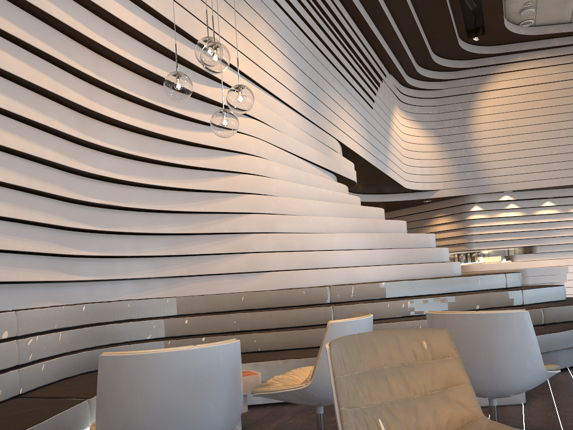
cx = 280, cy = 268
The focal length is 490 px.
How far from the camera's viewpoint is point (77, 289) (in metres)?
3.77

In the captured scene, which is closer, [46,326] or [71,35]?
[71,35]

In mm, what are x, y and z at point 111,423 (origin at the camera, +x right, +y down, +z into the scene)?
(-636, 583, 1854)

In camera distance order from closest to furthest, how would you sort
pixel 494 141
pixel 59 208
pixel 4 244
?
pixel 4 244, pixel 59 208, pixel 494 141

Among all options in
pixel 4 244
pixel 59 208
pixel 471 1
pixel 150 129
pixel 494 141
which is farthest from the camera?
pixel 494 141

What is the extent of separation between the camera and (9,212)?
9.26 feet

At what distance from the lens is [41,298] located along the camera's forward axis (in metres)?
3.39

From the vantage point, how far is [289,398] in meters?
2.68

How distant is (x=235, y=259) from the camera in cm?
446

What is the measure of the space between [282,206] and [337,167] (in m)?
2.00

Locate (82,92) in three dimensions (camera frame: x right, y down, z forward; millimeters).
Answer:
(-1253, -1110, 3118)

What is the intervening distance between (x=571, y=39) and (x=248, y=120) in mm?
9872

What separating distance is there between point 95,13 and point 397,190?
29.6 ft

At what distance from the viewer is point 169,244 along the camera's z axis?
421 cm

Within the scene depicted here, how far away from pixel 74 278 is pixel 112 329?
1.88 ft

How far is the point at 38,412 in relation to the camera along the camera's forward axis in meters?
2.60

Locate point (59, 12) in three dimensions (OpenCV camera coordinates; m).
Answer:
(-1.24, -1.44, 2.77)

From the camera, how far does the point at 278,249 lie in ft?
15.3

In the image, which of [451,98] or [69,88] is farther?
[451,98]

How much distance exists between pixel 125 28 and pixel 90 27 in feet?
1.00

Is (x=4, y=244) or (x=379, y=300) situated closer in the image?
(x=4, y=244)

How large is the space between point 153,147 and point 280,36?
237 cm

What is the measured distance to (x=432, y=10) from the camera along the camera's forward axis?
29.8 feet
